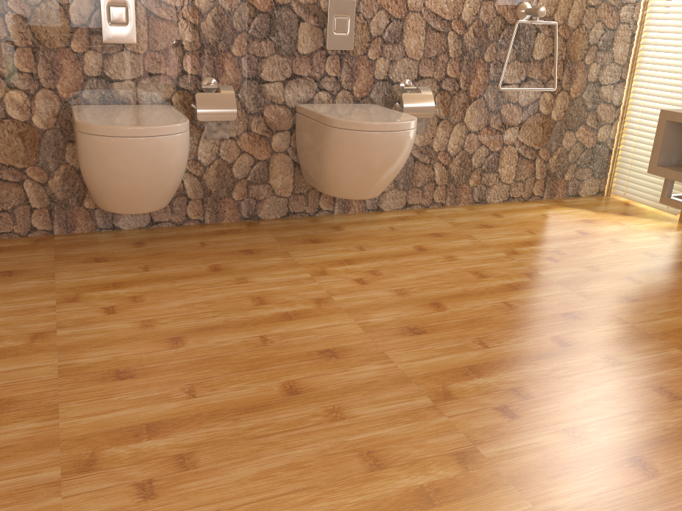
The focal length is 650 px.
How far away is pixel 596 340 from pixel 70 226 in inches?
76.7

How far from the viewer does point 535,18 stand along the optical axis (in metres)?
3.05

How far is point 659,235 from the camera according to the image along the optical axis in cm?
298

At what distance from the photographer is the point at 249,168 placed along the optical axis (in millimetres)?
2750

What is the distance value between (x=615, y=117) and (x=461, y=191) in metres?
0.96

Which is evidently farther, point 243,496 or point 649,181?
point 649,181

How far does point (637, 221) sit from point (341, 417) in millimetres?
2263

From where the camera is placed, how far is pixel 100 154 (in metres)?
2.06

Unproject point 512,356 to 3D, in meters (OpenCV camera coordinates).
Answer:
(0.47, 0.28, 1.82)

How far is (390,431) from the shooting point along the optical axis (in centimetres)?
146

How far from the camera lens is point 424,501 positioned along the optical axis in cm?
126

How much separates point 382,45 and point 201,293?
1.39m

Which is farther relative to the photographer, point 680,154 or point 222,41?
point 680,154

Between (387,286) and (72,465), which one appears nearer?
(72,465)

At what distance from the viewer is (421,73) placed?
2915 mm

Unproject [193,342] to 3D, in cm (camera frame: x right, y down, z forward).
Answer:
(-41, 24, 180)

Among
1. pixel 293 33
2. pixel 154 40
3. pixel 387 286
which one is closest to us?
pixel 387 286

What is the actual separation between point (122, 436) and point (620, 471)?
1.05m

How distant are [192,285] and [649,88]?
253 cm

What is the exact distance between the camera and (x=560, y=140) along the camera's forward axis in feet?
11.0

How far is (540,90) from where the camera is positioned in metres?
3.06

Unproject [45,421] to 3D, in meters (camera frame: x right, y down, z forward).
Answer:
(-0.65, 0.36, 1.42)

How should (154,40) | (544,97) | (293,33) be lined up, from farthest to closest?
(544,97) → (293,33) → (154,40)
